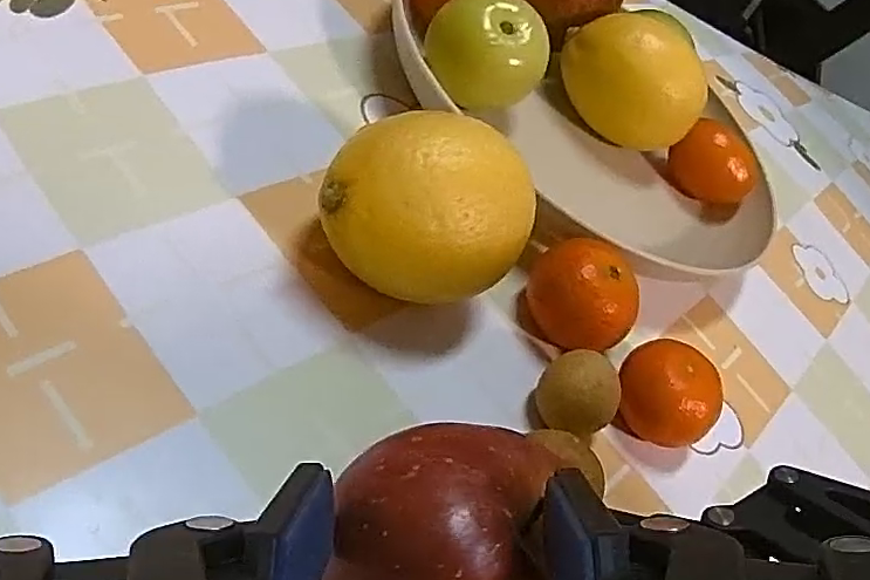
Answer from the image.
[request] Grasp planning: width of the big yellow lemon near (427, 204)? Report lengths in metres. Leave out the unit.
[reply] 0.06
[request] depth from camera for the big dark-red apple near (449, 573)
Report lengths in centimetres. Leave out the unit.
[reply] 14
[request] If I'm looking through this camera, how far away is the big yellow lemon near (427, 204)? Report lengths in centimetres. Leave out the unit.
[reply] 23
